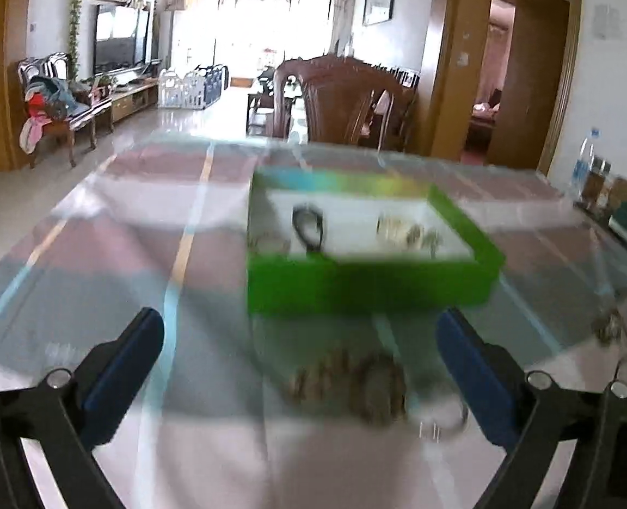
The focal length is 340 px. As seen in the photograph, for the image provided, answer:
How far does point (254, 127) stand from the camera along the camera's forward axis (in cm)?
357.1

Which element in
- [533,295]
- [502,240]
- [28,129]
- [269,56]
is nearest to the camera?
[533,295]

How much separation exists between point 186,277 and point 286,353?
0.143m

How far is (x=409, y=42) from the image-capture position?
8.792 feet

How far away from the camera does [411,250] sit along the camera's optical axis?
1.394 ft

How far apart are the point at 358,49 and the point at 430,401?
5.428 metres

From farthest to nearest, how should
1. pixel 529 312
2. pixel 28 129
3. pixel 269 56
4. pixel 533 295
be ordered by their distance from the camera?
pixel 269 56
pixel 28 129
pixel 533 295
pixel 529 312

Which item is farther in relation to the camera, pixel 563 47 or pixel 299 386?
pixel 563 47

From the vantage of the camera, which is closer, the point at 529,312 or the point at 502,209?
the point at 529,312

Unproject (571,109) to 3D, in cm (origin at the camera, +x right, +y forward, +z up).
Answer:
(105.4, 94.8, 53.7)

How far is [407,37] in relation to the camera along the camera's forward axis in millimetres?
2708

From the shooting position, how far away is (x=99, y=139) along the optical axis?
9.582ft

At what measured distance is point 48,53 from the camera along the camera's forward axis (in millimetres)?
2111

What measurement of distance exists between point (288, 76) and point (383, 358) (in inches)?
38.95

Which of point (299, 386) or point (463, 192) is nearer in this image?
point (299, 386)

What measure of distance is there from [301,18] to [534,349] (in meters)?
6.010

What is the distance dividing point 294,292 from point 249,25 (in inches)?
232.80

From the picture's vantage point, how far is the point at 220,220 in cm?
45.0

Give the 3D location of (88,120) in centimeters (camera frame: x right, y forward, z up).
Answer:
(-214.4, 246.3, 121.0)

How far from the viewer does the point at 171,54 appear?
4.687 meters

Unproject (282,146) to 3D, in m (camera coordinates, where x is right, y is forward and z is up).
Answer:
(-0.073, 0.754, 0.253)

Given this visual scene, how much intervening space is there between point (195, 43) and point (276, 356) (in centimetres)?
607.7

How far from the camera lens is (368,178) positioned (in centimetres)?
46.8
